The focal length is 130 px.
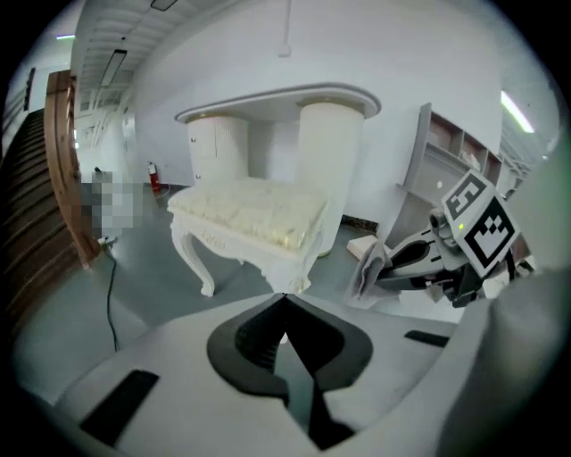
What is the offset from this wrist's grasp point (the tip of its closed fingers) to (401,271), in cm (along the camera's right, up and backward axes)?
(14.5, -0.3, -2.9)

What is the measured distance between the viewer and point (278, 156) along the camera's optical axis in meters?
1.04

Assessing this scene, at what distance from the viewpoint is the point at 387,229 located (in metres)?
1.00

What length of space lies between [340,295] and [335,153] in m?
0.60

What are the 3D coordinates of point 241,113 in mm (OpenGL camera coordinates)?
(-255, 684, -640)

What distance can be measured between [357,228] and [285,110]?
101.6cm

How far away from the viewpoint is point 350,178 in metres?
0.56

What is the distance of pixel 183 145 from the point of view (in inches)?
51.27

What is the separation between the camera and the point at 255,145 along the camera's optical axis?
104.6 cm

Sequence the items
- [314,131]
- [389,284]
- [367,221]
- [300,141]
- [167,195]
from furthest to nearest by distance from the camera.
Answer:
[167,195]
[367,221]
[300,141]
[314,131]
[389,284]

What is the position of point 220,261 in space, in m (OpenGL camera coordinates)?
(-0.346, -0.178, -0.687)

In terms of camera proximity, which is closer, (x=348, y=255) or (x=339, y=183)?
(x=339, y=183)

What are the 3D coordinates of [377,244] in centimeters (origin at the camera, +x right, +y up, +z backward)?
(11.8, -2.0, -15.0)

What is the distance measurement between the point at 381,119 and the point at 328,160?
700mm

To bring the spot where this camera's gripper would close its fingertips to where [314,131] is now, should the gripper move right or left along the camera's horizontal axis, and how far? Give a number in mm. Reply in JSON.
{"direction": "right", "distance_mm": 111}

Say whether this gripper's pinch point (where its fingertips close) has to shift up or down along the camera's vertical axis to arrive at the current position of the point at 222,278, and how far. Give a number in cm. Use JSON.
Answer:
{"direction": "down", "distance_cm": 18.4}

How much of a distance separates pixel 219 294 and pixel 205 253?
12.07 inches

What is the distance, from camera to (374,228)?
3.405 feet

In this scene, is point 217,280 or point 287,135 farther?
point 287,135

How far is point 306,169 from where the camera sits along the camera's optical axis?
1.804 feet

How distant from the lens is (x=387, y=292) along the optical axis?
0.537ft

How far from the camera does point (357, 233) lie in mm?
1001

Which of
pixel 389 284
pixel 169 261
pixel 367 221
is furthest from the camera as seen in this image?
pixel 367 221

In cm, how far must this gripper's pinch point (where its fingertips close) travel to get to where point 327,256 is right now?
71.1

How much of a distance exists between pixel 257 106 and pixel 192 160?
53.4cm

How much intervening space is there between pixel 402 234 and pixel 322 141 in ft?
2.84

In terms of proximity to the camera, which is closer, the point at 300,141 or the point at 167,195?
the point at 300,141
